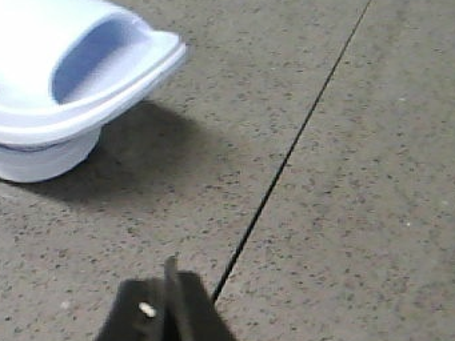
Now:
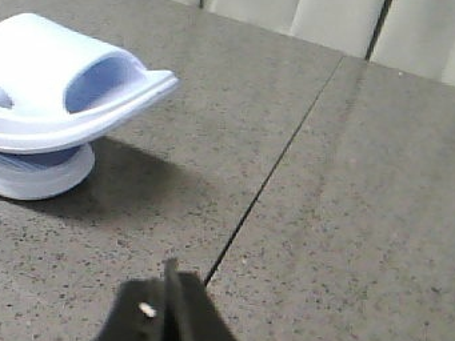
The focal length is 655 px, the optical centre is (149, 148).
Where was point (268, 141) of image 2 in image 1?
[303, 80]
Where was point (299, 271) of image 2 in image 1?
[330, 256]
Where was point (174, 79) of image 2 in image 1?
[181, 47]
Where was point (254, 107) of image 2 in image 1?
[289, 32]
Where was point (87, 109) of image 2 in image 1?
[79, 97]
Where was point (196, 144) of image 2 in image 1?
[220, 90]
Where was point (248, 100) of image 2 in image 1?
[283, 23]
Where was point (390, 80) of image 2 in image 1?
out of view
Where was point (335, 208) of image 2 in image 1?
[376, 168]
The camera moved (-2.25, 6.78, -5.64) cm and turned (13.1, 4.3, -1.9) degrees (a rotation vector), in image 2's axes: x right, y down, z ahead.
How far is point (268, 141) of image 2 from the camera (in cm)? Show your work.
Same point in image 1: (303, 80)
Lens distortion: small
Corrected for the turn = (303, 80) rotated by (-13.1, -4.3, 1.9) degrees = (252, 235)
Shift in y = 235 - 141 = 94 px
Pixels from centre = 235 - 148 = 87 px
Depth = (focal length * move down - pixels from centre * move ahead) / shift = (655 * 6.78 - 87 * (-5.64)) / 94 = (4440.9 - (-490.68)) / 94 = 4931.58 / 94 = 52.5 cm
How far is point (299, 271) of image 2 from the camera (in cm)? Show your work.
Same point in image 1: (330, 256)
Lens distortion: small
Corrected for the turn = (330, 256) rotated by (-13.1, -4.3, 1.9) degrees = (282, 421)
Shift in y = 421 - 271 = 150 px
Pixels from centre = 421 - 148 = 273 px
Depth = (focal length * move down - pixels from centre * move ahead) / shift = (655 * 6.78 - 273 * (-5.64)) / 150 = (4440.9 - (-1539.72)) / 150 = 5980.62 / 150 = 39.9 cm
